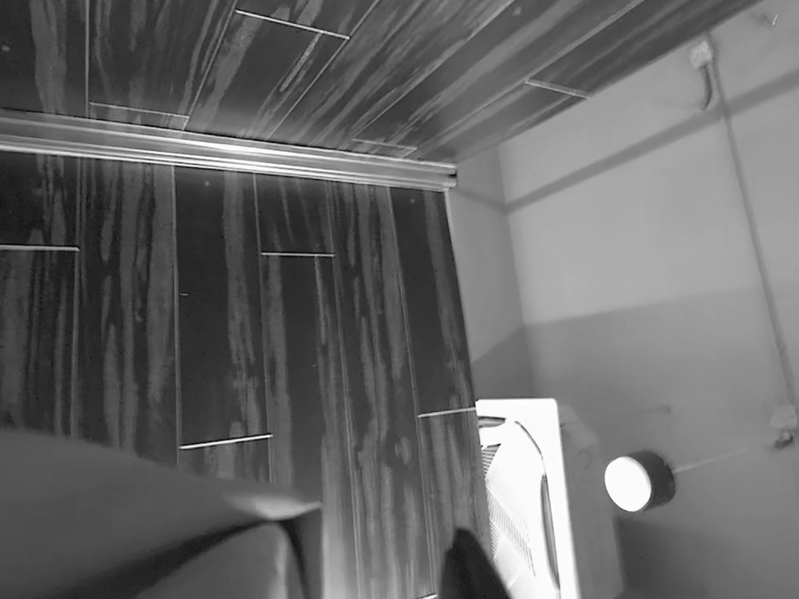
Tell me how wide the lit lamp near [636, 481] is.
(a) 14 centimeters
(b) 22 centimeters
(b) 22 centimeters
